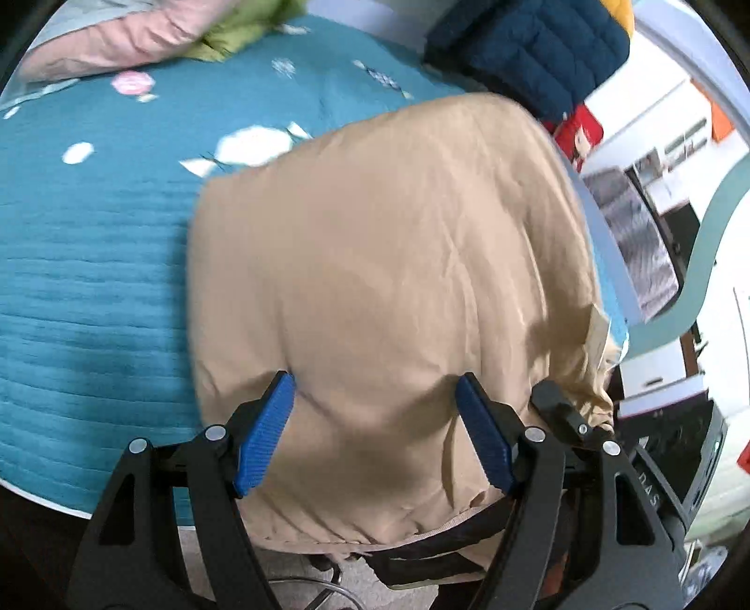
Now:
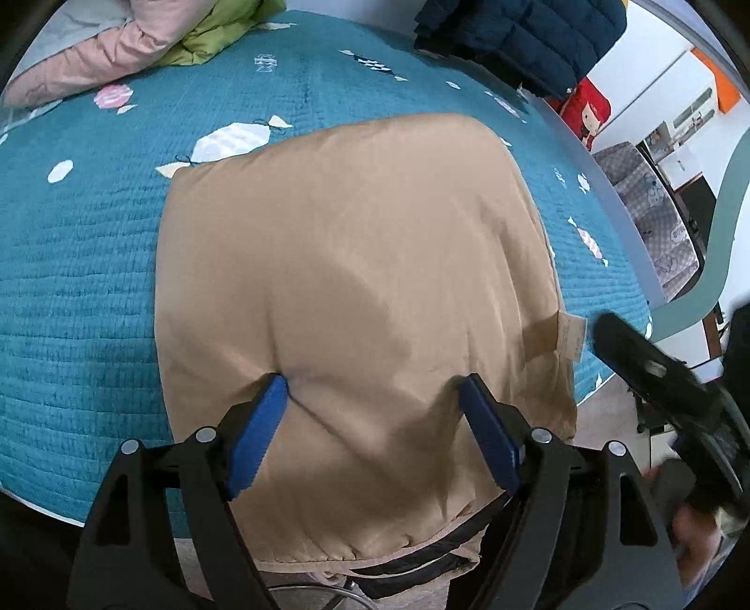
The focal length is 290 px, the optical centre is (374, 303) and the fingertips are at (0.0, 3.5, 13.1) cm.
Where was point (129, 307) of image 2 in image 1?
[154, 297]
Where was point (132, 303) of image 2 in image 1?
[158, 294]
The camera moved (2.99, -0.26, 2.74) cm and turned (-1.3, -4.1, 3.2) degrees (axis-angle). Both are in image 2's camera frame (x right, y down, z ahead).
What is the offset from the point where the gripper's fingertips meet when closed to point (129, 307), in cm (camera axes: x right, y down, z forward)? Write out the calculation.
In image 1: (154, 297)
Lens distortion: too large to triangulate
Estimated depth: about 16.3 cm
Right of the camera: about -19.0 cm
Down from the camera: about 0.3 cm
From the fingertips = (right, down, depth) - fingertips = (-19.0, 0.3, 16.3) - (0.0, 3.5, 13.1) = (-19.0, -3.2, 3.2) cm
Between the fingers? no
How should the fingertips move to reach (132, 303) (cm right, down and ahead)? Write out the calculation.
In image 1: (158, 294)
Lens distortion: too large to triangulate
Estimated depth: about 16.5 cm
Right of the camera: about -18.7 cm
Down from the camera: about 0.0 cm
From the fingertips = (right, down, depth) - fingertips = (-18.7, 0.0, 16.5) - (0.0, 3.5, 13.1) = (-18.7, -3.5, 3.4) cm
Between the fingers? no
